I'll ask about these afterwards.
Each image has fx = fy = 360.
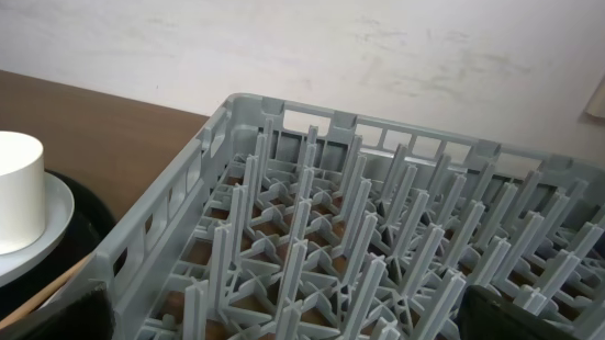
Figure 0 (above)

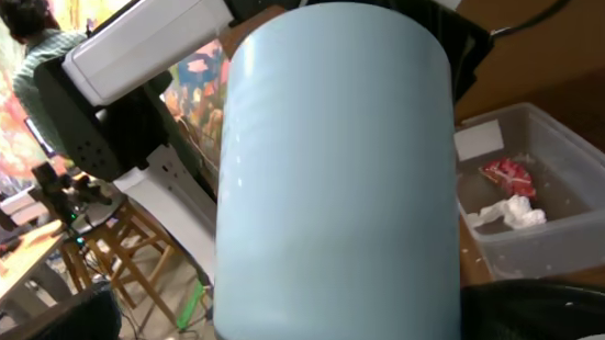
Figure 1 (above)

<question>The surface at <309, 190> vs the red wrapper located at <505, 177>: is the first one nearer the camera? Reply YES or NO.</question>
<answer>YES</answer>
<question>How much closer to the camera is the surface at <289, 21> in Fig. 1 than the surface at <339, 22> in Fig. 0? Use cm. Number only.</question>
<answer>44.4</answer>
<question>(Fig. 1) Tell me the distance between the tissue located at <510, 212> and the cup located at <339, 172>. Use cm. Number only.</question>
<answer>58.0</answer>
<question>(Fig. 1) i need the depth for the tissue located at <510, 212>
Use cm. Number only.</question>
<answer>56.6</answer>
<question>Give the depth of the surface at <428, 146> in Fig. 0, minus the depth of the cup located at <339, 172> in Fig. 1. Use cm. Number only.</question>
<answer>48.6</answer>
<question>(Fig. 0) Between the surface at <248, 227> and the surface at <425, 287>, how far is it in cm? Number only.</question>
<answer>18.0</answer>
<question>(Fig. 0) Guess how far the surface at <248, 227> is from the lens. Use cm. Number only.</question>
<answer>36.2</answer>
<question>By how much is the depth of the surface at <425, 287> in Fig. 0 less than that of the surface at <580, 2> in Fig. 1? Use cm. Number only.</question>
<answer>45.4</answer>
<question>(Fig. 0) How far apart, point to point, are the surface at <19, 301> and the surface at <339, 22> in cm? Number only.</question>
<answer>50.6</answer>
